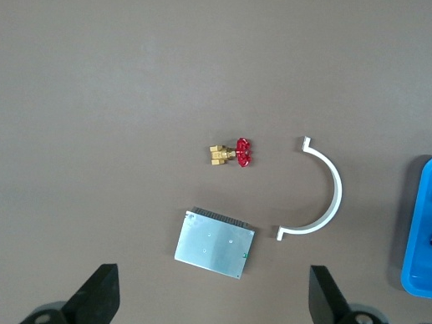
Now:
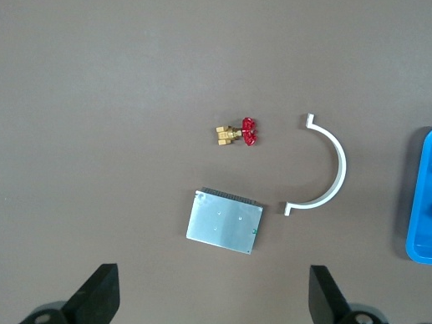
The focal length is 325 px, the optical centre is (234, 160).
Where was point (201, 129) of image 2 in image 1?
[195, 147]
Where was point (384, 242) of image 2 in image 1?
[379, 272]
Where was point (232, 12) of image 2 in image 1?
[231, 30]
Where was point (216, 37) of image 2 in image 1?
[213, 54]
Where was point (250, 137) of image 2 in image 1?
[244, 158]
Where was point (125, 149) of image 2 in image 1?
[116, 164]
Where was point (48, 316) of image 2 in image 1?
on the gripper
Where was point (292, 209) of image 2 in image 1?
[284, 233]
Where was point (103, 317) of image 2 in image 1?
on the gripper
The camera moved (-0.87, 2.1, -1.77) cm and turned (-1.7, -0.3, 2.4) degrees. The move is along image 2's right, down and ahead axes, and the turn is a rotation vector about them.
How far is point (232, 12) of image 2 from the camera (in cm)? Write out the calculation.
In image 1: (231, 30)
Lens distortion: small
Corrected for the turn = (231, 30) rotated by (1.7, 0.3, -2.4) degrees = (227, 19)
Parallax in y = 19 - 12 = 7 px, too small to triangulate
Depth by eye ~ 59.2 cm
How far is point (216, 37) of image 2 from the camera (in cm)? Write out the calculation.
In image 1: (213, 54)
Lens distortion: small
Corrected for the turn = (213, 54) rotated by (1.7, 0.3, -2.4) degrees = (210, 44)
Parallax in y = 44 - 37 = 7 px, too small to triangulate
Depth by eye ~ 60.1 cm
